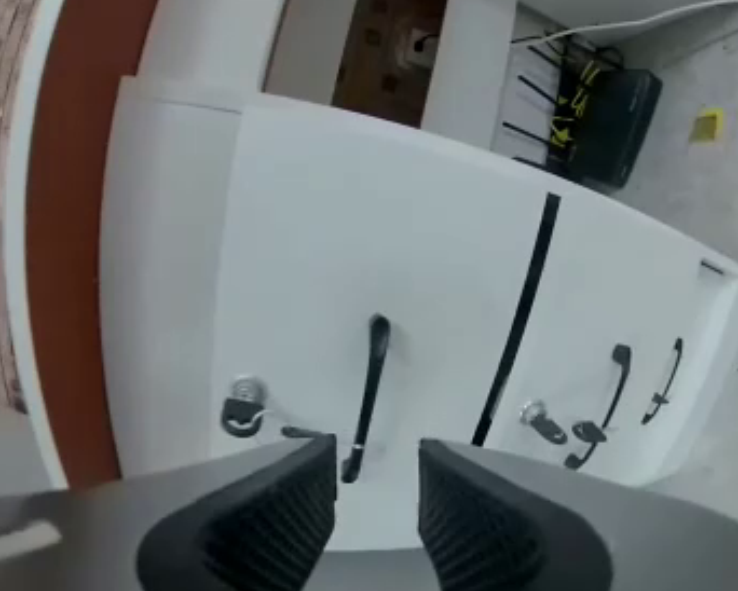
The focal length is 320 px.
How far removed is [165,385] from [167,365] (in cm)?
1.4

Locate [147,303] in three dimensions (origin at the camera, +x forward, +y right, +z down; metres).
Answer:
(0.160, -0.121, 0.005)

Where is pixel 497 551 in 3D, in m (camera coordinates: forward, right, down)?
(0.062, 0.029, 0.059)

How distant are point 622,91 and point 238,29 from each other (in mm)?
807

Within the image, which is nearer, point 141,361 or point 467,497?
point 467,497

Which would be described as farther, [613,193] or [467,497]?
[613,193]

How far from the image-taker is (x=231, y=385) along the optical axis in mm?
191

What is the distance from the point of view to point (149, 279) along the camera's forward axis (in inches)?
6.18

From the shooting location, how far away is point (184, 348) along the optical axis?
0.170m

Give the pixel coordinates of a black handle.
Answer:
[370, 387]

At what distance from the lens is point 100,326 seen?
0.522 ft

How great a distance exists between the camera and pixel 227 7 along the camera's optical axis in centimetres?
12.7

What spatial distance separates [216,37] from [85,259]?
13.3 centimetres

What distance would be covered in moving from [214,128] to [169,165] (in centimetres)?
3.0

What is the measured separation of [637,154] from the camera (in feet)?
1.724

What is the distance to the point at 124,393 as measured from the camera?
0.170 metres

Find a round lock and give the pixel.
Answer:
(247,397)

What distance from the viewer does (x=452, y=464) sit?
0.265 ft

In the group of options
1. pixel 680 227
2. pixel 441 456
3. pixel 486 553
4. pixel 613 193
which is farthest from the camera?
pixel 613 193
